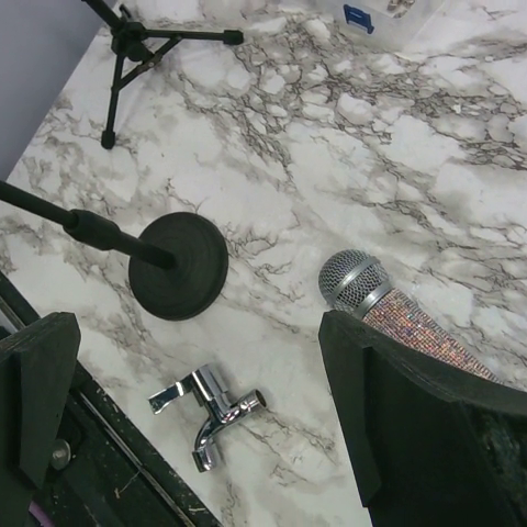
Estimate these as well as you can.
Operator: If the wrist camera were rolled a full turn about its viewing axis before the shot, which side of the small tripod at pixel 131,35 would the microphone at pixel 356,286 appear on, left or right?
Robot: right
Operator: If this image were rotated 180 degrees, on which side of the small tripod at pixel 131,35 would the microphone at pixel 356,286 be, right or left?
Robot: left
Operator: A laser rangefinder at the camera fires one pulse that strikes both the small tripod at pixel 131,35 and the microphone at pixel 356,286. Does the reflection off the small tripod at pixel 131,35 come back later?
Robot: yes
